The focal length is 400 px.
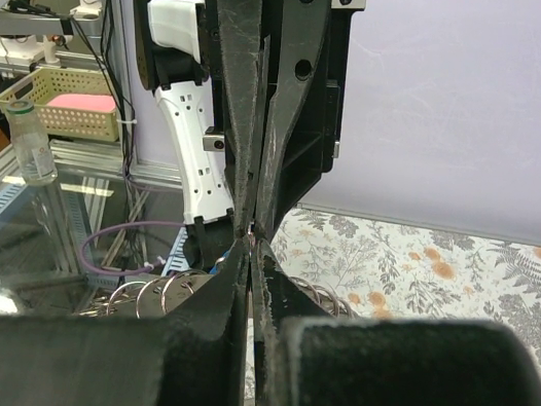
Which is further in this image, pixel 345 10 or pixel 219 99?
pixel 219 99

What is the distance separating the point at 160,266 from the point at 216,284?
0.610m

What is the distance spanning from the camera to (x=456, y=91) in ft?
2.387

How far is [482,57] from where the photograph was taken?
0.686 m

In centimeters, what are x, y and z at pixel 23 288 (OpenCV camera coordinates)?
(-38.8, 13.4, 61.4)

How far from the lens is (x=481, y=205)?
34.20 inches

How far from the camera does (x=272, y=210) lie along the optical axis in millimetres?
169

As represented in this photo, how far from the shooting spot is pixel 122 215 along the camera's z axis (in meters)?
0.772

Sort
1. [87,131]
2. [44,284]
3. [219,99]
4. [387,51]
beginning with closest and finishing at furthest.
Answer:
[219,99] → [44,284] → [387,51] → [87,131]

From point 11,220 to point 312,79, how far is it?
2.445 feet

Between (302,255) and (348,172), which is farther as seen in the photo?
(348,172)

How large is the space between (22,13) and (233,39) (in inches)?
27.49

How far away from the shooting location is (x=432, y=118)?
0.764 metres

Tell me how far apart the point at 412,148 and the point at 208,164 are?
0.450m

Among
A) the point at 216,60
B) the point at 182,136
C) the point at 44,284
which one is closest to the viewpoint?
the point at 216,60

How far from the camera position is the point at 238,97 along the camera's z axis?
179mm

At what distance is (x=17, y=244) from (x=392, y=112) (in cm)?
71.9

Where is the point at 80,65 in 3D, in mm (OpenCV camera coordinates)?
(-614, -447, 1265)

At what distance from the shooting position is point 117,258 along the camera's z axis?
68.5 cm

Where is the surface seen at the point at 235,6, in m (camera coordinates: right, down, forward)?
(-0.016, -0.089, 0.179)

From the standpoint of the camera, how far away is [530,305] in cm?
70.8

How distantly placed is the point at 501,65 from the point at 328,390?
806mm

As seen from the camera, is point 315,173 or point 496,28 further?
point 496,28
